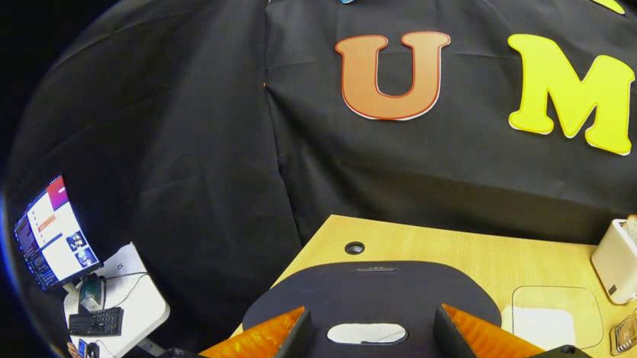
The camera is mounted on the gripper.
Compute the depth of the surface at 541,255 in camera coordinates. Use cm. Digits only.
38.2
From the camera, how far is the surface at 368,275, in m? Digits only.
0.186
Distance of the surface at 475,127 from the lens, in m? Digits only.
0.467
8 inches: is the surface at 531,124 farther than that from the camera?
yes
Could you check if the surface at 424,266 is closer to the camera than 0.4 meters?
yes
